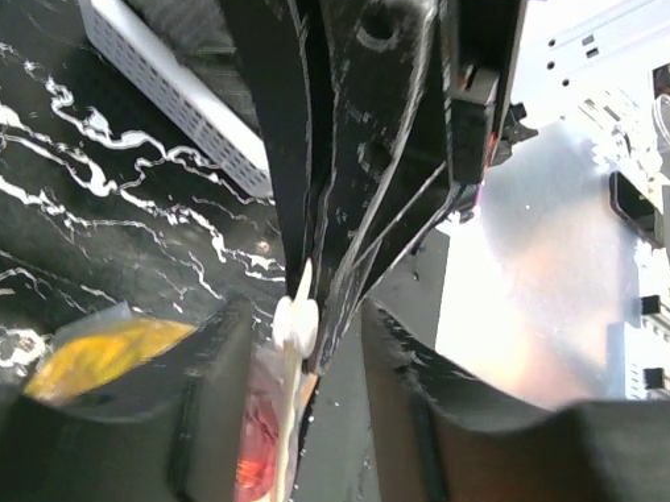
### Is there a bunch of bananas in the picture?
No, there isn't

### does the spot at 37,266 sit further than 30 in away from the lens
True or false?
false

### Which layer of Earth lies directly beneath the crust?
The mantle

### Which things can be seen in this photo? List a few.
Dark gripper fingers, a white cable tie, a phone, a white basket, plastic packaging

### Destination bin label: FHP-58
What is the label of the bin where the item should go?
The item should go in the bin labelled FHP-58.

### Please report the distance between the lens and the point seen at 298,323. Answer in a sentence.
The distance between the lens and the point seen at 298,323 is 5.6 in.

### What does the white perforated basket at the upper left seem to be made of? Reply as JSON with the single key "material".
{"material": "plastic"}

